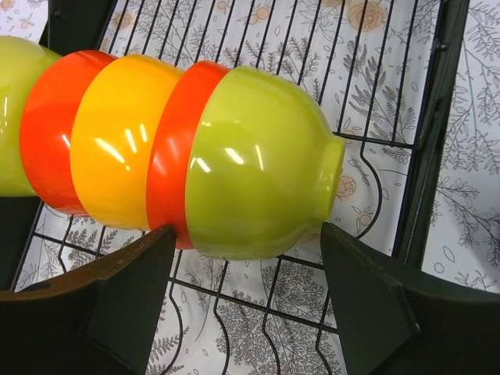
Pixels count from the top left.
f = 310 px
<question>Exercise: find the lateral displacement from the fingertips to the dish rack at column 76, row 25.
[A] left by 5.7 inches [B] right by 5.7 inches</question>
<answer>[A]</answer>
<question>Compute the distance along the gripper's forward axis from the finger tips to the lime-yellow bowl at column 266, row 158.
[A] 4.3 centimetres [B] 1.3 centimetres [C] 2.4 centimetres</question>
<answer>[B]</answer>
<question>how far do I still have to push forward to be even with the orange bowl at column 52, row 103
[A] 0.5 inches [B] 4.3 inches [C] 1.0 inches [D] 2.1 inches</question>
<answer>[D]</answer>
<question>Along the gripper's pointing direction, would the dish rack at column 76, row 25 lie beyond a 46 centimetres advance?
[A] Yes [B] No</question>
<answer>[B]</answer>
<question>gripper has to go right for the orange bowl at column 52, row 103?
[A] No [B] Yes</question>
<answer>[A]</answer>
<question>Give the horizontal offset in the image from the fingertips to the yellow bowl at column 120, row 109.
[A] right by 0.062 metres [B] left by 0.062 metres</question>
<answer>[B]</answer>
